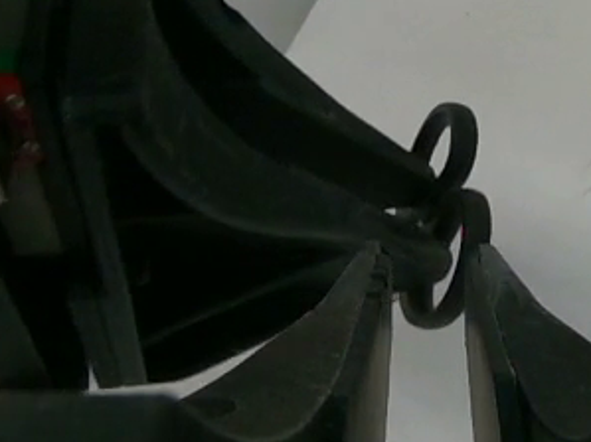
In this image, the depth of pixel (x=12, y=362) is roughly 14.5cm.
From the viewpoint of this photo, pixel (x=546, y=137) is 42.7cm away.
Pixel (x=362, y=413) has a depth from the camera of 8.2cm.
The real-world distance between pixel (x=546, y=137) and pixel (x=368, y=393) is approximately 37.2cm.
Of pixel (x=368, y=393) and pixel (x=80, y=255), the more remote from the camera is pixel (x=80, y=255).
